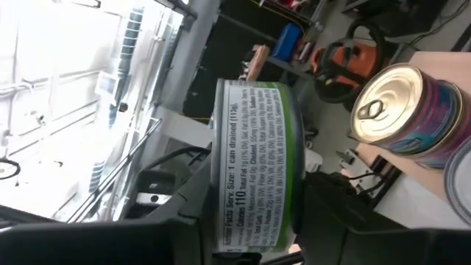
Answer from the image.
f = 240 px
How long is the round can @ (257,162) please in centimeters? roughly 6.8 cm
What's the round can @ (257,162)'s width in centimeters? roughly 3.3 cm
Taking depth into account, what's the distance between the round can @ (257,162) and the tin @ (432,158) in centimeters? roughly 23.0 cm
If I'm looking through this camera, how far away is the round can @ (257,162) in centimeters? roughly 8.2 cm
